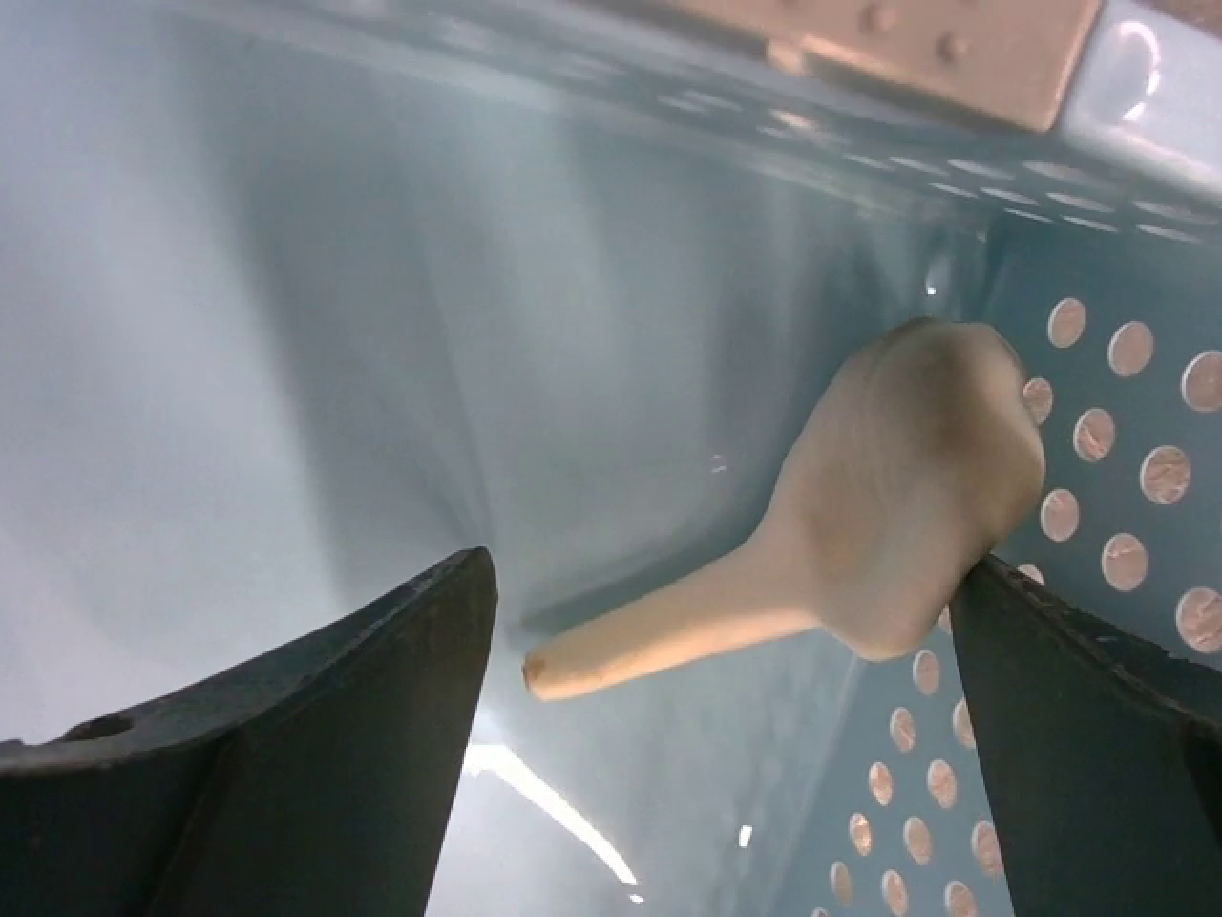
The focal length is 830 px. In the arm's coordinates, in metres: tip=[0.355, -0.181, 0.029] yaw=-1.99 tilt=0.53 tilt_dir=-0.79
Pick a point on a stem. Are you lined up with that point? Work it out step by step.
Stem: pixel (883, 497)
Where the gripper would land: (713, 545)
Error right in the picture ≈ 0.024 m
Error up in the picture ≈ 0.017 m
Picture right, in the arm's axes = (cos(yaw), sin(yaw)) = (cos(-1.99), sin(-1.99)) = (-0.407, -0.913)
Picture up, in the arm's axes = (-sin(yaw), cos(yaw)) = (0.913, -0.407)
Move = error right · picture right + error up · picture up = 0.024 · (-0.407, -0.913) + 0.017 · (0.913, -0.407) = (0.006, -0.029) m
Target = tip + move = (0.355, -0.181) + (0.006, -0.029) = (0.361, -0.210) m
Distance to move = √(0.006² + (-0.029)²) = 0.030 m
Lined up (within 0.02 m)? 0.030 ≥ 0.02, so no
